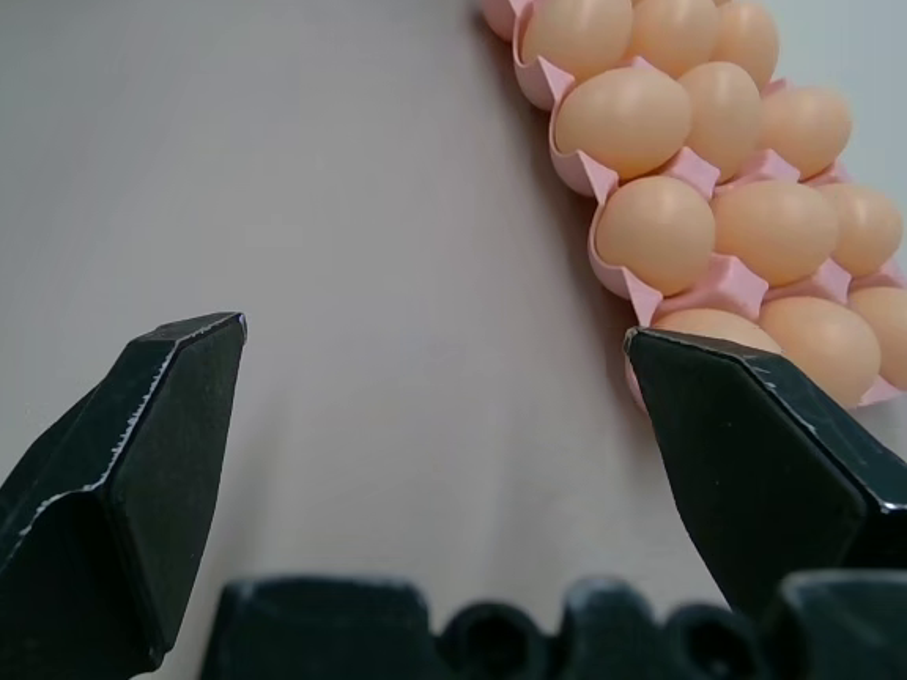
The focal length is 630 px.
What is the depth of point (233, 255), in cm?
19.4
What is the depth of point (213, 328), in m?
0.088
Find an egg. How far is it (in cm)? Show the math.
Position in the image: (657, 222)
Edges: (608, 203), (710, 257)
Apparent size = √((710 - 608)² + (257 - 203)²) = 115 px
Physical size ≈ 3.8 cm
Distance = focal length · physical size / apparent size = 630 · 3.8 / 115 = 20.8 cm
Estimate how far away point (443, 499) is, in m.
0.177
